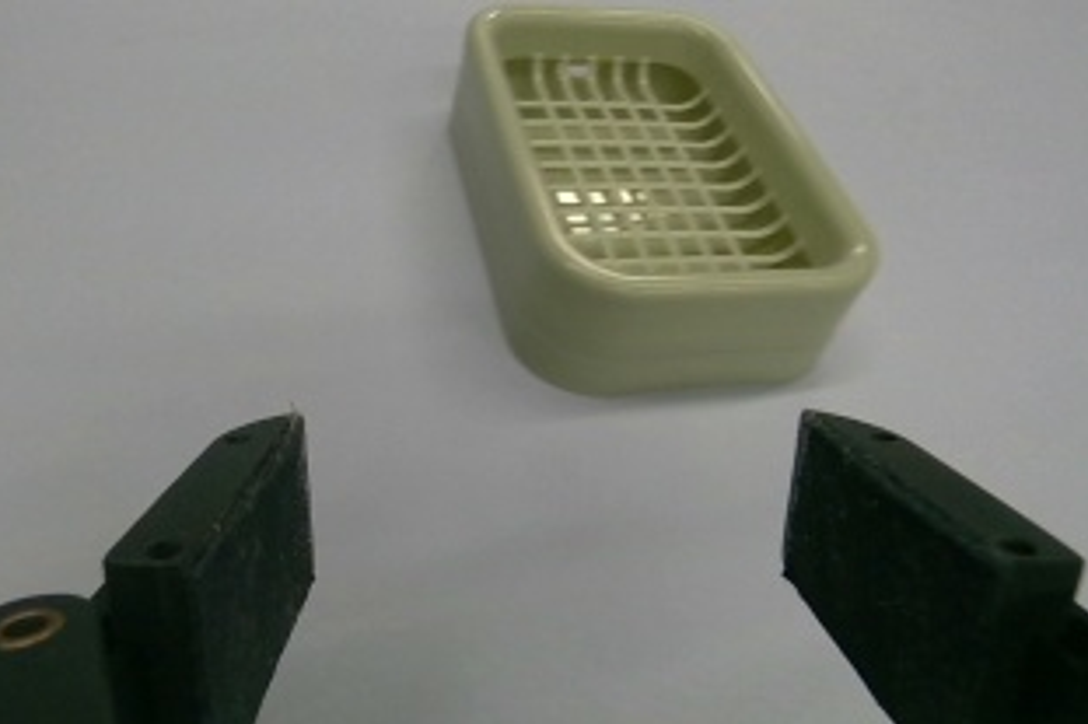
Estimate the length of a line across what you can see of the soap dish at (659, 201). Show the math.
Real size ~ 9.8 cm
Edges: (467, 199), (848, 199)
Apparent size = 848 - 467 = 381 px
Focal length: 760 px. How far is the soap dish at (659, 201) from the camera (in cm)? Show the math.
Distance = focal length * real size / apparent size = 760 * 9.8 / 381 = 19.5 cm
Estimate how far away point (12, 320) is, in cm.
17.4
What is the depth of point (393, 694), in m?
0.137
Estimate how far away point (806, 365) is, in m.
0.191
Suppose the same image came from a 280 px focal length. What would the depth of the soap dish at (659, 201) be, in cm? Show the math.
Distance = focal length * real size / apparent size = 280 * 9.8 / 381 = 7.2 cm
